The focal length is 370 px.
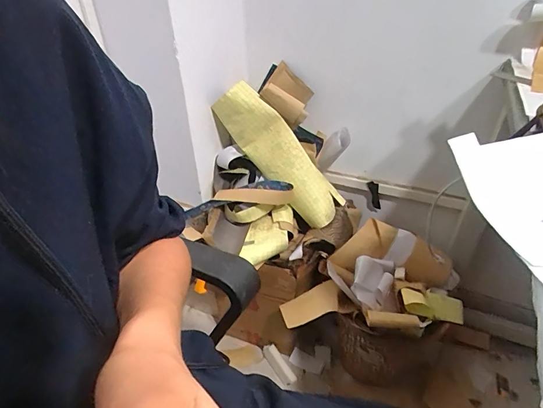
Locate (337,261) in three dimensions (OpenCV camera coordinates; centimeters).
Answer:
(15.4, 13.5, 86.8)

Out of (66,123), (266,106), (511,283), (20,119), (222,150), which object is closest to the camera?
(20,119)

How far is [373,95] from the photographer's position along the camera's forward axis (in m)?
0.952

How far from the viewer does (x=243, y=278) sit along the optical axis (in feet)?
1.657

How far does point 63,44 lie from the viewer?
0.212 m

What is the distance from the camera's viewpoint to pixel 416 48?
0.720 meters

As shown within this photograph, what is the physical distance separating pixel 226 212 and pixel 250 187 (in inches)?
3.19

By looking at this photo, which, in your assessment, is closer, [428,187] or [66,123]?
[66,123]

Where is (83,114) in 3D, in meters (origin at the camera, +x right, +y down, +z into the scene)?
(-0.112, -0.053, 0.221)

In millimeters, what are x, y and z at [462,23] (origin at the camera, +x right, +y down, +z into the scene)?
(295, -278, 574)

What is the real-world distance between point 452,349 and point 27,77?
1116 millimetres

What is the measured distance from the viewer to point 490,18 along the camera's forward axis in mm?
607

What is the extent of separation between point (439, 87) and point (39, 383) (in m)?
0.903

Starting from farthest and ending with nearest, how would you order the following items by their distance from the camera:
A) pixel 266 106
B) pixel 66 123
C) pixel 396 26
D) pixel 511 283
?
1. pixel 511 283
2. pixel 266 106
3. pixel 396 26
4. pixel 66 123

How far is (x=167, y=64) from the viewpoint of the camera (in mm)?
694

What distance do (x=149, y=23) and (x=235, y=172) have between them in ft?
1.169

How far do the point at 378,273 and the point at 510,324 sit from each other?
1.591 feet

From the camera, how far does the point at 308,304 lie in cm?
83.1

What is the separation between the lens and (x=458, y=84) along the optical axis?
0.828m

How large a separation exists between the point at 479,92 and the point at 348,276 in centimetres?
46.1

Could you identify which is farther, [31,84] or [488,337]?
[488,337]

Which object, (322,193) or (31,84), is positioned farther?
(322,193)

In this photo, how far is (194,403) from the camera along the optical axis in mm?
151
